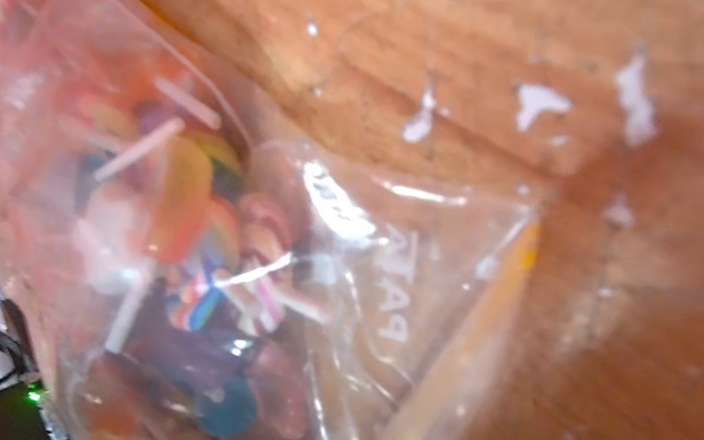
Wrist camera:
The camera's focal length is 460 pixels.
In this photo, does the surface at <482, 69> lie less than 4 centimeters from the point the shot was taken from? No.
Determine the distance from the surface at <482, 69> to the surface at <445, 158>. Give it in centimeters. roughly 1.3 centimeters
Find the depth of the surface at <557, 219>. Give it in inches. Close to 2.4 inches.
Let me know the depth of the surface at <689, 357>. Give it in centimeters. The depth is 5.3 centimeters.
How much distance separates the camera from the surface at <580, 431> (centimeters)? That's 6.4 centimeters.
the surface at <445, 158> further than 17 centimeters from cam No.
